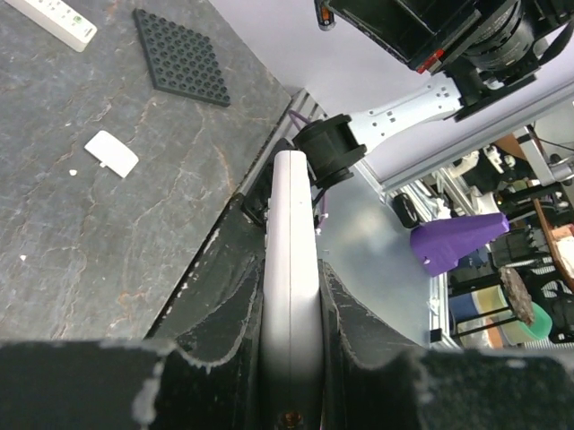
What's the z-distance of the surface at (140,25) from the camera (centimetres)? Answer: approximately 52.7 centimetres
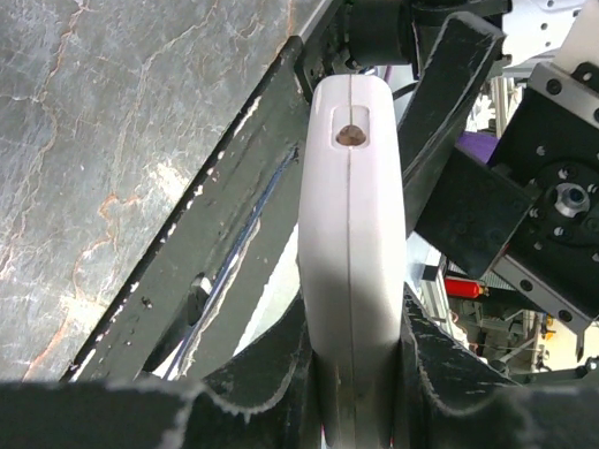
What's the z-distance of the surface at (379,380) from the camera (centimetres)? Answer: approximately 8.8 centimetres
